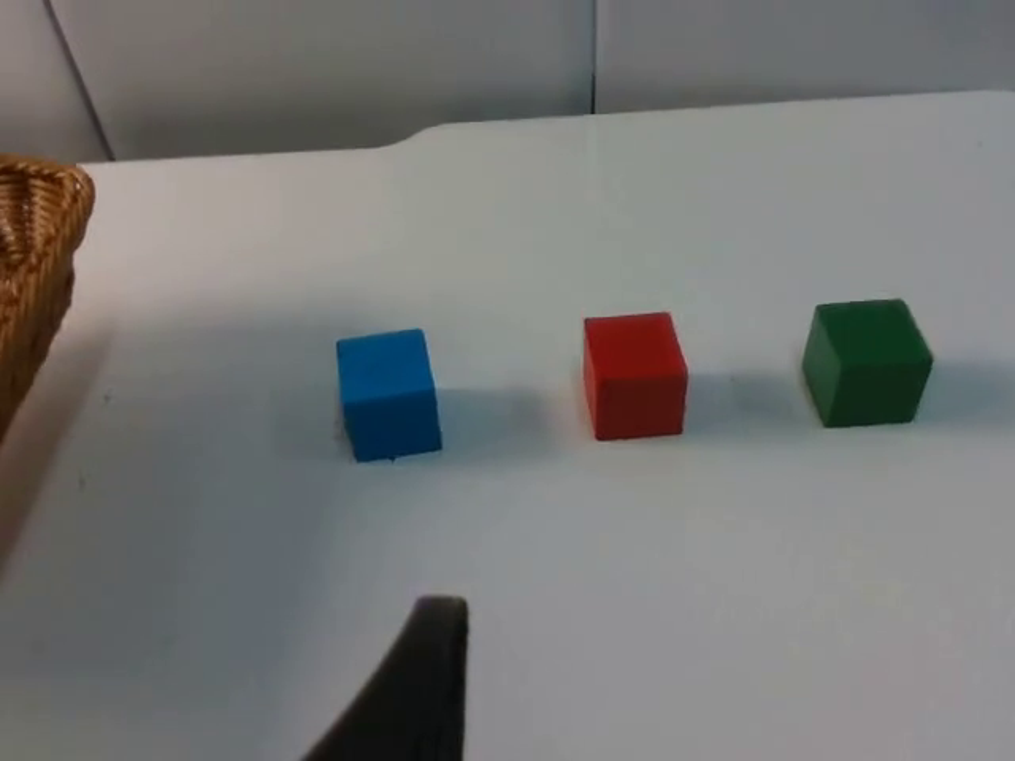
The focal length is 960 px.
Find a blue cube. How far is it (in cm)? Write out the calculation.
Pixel: (387, 395)
Edge pixels: (379, 335), (396, 457)
Size in the image = sqrt((396 - 379)**2 + (457 - 335)**2) = 123 px
Actual size ~ 6.9 cm
Distance = focal length * actual size / size in the image = 960 * 6.9 / 123 = 53.9 cm
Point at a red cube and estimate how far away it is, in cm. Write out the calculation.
Pixel: (636, 376)
Edge pixels: (631, 316), (640, 438)
Size in the image = sqrt((640 - 631)**2 + (438 - 316)**2) = 122 px
Actual size ~ 6.8 cm
Distance = focal length * actual size / size in the image = 960 * 6.8 / 122 = 53.5 cm
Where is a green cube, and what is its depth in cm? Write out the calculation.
Pixel: (865, 363)
Edge pixels: (863, 302), (871, 426)
Size in the image = sqrt((871 - 863)**2 + (426 - 302)**2) = 124 px
Actual size ~ 6.9 cm
Distance = focal length * actual size / size in the image = 960 * 6.9 / 124 = 53.4 cm
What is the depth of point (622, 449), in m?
0.537
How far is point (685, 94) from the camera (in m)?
0.830
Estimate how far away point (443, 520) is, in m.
0.509
